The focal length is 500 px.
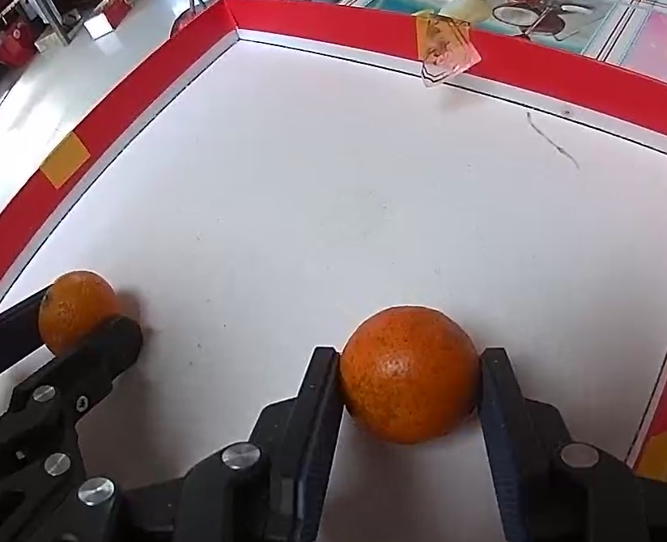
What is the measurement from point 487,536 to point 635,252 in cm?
9.7

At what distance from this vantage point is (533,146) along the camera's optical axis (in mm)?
169

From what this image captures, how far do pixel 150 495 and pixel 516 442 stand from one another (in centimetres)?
6.5

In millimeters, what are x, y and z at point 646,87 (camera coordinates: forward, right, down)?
(141, 108, -64)

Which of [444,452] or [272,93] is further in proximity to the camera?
[272,93]

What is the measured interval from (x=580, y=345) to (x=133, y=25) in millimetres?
3143

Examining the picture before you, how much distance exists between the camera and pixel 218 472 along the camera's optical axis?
0.079 m

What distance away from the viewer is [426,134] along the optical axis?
185 mm

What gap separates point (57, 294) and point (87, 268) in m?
0.051

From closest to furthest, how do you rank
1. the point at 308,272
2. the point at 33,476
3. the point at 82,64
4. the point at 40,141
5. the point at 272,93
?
the point at 33,476, the point at 308,272, the point at 272,93, the point at 40,141, the point at 82,64

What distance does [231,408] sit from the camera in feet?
0.486

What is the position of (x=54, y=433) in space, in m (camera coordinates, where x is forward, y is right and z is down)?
(0.111, -0.074, 0.043)

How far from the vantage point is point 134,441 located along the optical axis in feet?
0.498

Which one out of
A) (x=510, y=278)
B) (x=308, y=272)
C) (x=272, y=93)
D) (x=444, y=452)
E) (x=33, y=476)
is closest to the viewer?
(x=33, y=476)

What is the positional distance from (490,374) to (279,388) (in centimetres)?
6.7

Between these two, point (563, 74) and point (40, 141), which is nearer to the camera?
point (563, 74)

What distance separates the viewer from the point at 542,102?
175 millimetres

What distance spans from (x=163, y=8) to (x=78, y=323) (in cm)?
299.2

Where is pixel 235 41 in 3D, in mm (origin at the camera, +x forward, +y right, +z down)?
(263, -60, -130)

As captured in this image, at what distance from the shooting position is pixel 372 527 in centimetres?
11.9

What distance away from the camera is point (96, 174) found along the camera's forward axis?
0.765 feet

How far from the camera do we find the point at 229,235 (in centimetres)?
18.5

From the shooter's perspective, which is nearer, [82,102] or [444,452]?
[444,452]
